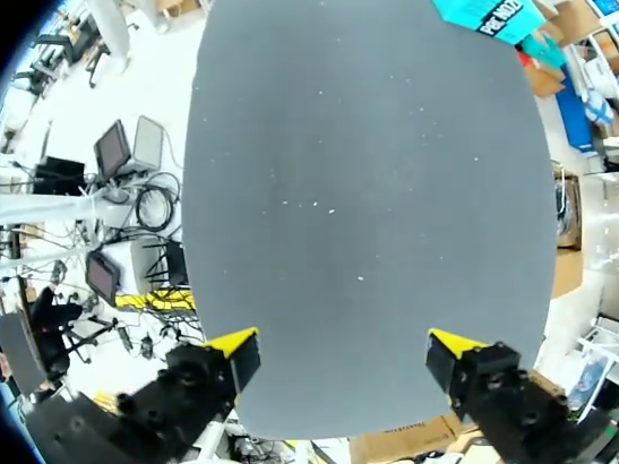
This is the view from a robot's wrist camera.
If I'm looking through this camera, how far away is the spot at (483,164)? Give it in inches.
About 11.6 inches.
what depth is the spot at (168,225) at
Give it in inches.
About 38.4 inches.
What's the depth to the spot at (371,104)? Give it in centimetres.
About 29.8 centimetres.
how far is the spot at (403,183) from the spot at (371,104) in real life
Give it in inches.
About 4.9 inches.
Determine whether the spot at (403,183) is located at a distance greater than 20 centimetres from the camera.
Yes.
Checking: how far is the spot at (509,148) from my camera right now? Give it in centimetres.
About 29.1 centimetres.
